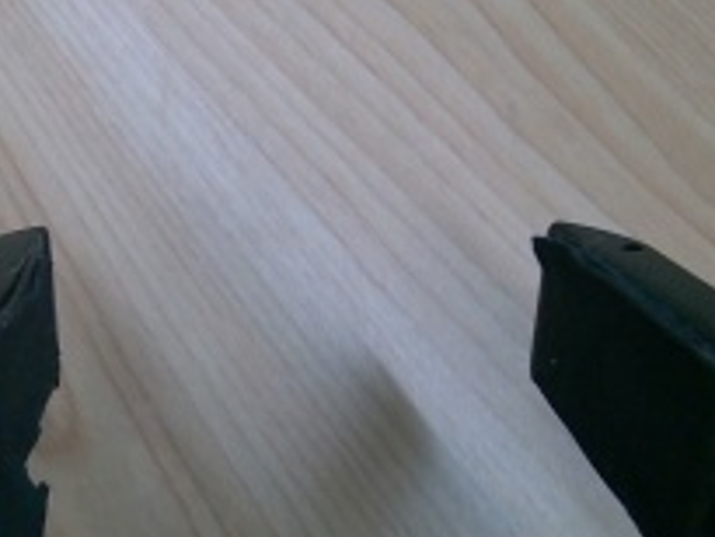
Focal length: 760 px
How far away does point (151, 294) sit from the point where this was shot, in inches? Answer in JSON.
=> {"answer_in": 4.9}
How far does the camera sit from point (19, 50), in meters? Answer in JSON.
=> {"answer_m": 0.128}
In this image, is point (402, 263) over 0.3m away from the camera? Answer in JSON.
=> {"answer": false}
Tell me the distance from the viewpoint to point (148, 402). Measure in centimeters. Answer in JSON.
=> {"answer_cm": 11.9}
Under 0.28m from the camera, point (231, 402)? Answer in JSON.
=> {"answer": true}
